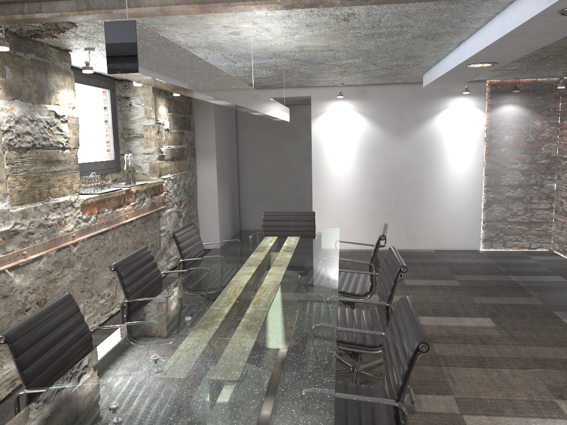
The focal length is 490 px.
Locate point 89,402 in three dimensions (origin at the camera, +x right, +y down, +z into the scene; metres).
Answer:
(-0.58, 0.57, 1.47)

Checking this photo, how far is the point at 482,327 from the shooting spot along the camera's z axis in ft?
12.5

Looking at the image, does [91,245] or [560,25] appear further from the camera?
[91,245]

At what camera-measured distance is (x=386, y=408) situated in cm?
188

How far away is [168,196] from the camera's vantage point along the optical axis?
18.3ft

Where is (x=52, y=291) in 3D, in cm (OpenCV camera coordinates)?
(-158, 54, 336)

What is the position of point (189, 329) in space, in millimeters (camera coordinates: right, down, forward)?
(-387, 483, 2025)

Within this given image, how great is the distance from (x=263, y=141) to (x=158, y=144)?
9.17ft

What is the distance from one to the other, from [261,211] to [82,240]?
14.7ft

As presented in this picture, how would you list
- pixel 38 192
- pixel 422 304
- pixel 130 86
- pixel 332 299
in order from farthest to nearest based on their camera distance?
pixel 130 86 → pixel 422 304 → pixel 38 192 → pixel 332 299

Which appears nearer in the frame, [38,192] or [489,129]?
[38,192]

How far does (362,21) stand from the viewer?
2861mm

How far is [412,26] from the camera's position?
9.92 feet

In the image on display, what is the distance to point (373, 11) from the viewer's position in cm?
265

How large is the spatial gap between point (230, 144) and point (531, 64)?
426 centimetres

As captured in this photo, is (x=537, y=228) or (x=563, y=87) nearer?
(x=563, y=87)

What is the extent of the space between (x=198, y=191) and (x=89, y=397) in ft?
17.5

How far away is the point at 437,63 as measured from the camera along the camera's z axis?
454 cm

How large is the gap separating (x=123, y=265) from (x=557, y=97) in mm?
3666

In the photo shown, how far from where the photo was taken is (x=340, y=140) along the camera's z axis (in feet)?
21.0

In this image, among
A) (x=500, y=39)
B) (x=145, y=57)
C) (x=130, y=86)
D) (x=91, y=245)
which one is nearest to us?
(x=145, y=57)

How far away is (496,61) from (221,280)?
8.43 feet

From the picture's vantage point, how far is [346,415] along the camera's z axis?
6.11 feet
